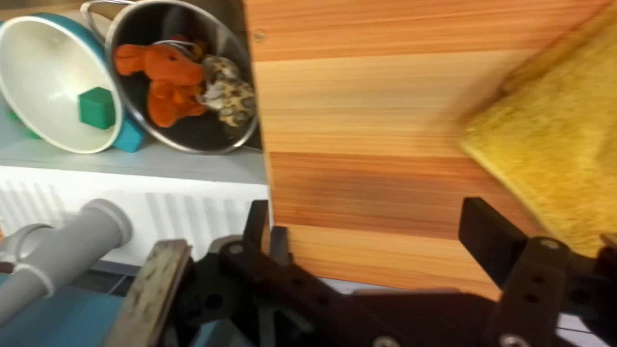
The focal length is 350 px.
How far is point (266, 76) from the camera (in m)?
0.22
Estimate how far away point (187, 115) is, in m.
0.31
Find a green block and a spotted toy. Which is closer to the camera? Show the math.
Green block: at (97, 108), depth ~ 34.1 cm
Spotted toy: at (231, 97), depth ~ 30.1 cm
Depths: 30.1 < 34.1
Closer: spotted toy
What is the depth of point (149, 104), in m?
0.30
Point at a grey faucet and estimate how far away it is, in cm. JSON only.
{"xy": [81, 241], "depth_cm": 28.0}
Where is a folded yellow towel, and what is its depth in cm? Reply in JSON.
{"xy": [554, 140], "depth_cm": 17.5}
